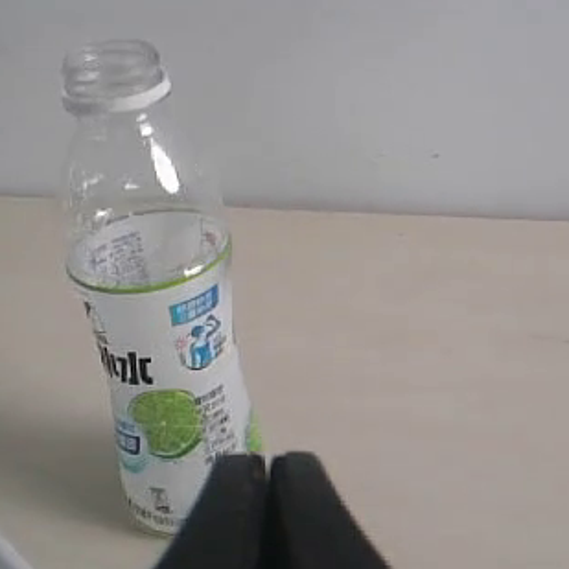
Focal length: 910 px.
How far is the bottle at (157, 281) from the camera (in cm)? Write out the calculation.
Actual size ≈ 6.5 cm
Endpoints: (81, 301), (231, 262)
Size in the image = sqrt((231 - 81)^2 + (301 - 262)^2) = 155 px
Depth = focal length * actual size / size in the image = 910 * 6.5 / 155 = 38.2 cm
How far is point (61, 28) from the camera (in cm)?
68.5
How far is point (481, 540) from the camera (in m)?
0.419
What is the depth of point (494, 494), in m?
0.441
